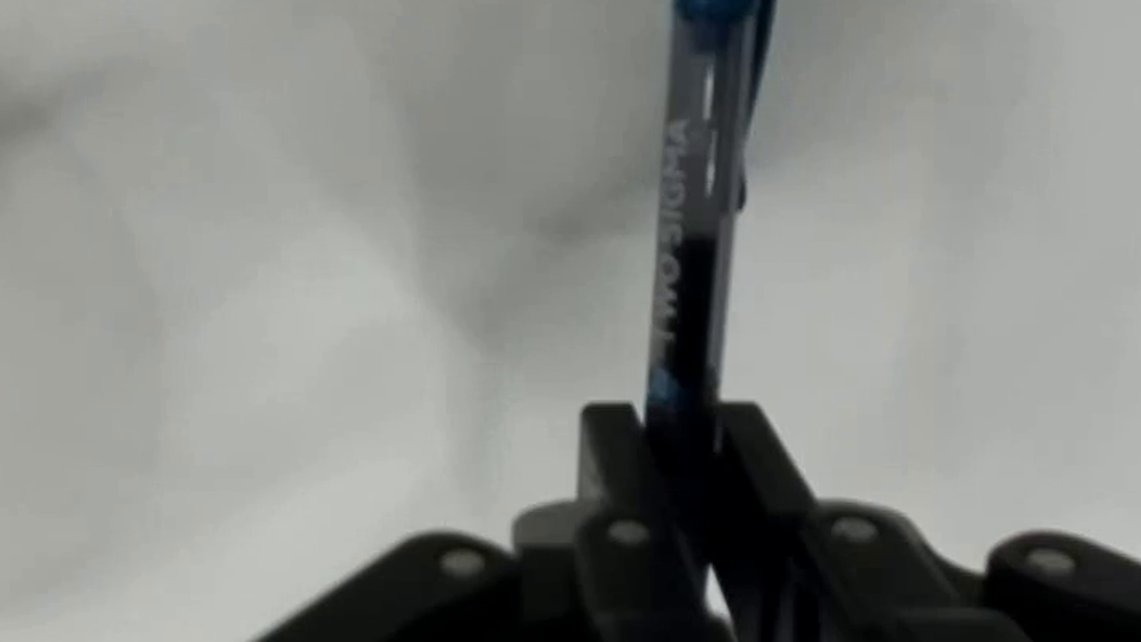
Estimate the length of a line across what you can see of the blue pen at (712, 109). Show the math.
Real size ≈ 1.1 cm
Opposite edges: (666, 106), (750, 113)
Apparent size = √((750 − 666)² + (113 − 106)²) = 84 px
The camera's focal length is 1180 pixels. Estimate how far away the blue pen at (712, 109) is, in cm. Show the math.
Distance from the camera = focal length × real size / apparent size = 1180 × 1.1 / 84 = 15.5 cm
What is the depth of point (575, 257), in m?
0.24
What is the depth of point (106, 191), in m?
0.24
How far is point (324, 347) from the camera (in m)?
0.25
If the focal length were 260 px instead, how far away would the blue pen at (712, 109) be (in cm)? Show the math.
Distance from the camera = focal length × real size / apparent size = 260 × 1.1 / 84 = 3.4 cm
